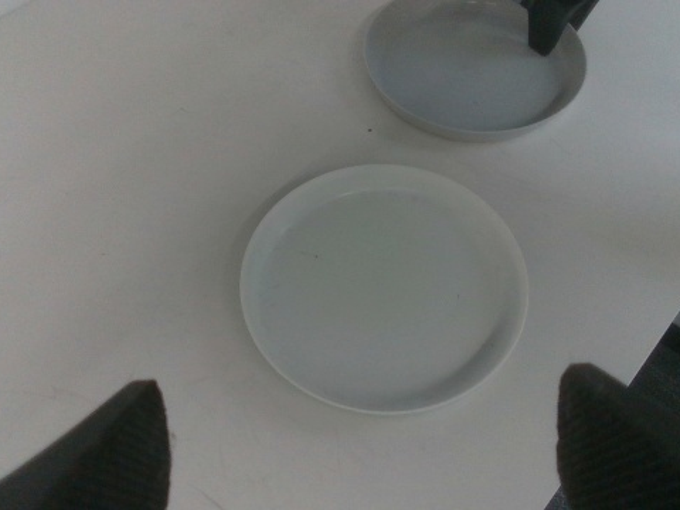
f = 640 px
Along the camera's viewing axis, the point at (71, 80) is 58.7 centimeters out.
In camera coordinates, the point at (394, 60) has a depth of 59.9 centimeters.
The z-distance from the camera to the point at (292, 132) is 55.3 centimeters.
The depth of the point at (87, 251) is 46.7 centimeters.
Of the pair the point at (404, 109) and the point at (335, 417), the one farther out is the point at (404, 109).
A string stretched from the point at (404, 109) to the point at (394, 60) would measure 8.8 centimeters.
From the viewpoint of this photo, the point at (190, 217) is 49.0 centimeters away.
